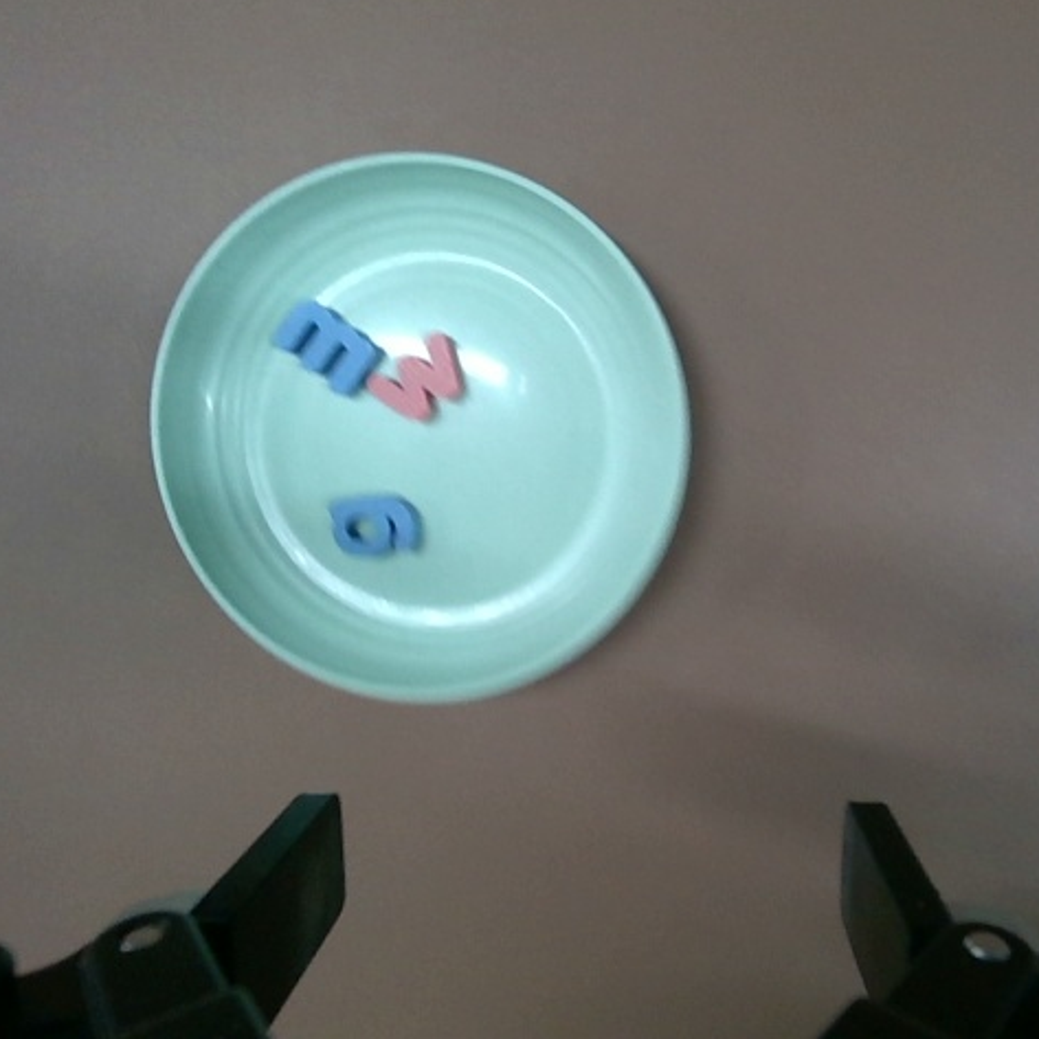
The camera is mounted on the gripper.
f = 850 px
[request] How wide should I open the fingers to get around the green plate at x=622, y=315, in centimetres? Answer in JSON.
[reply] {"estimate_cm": 19.9}
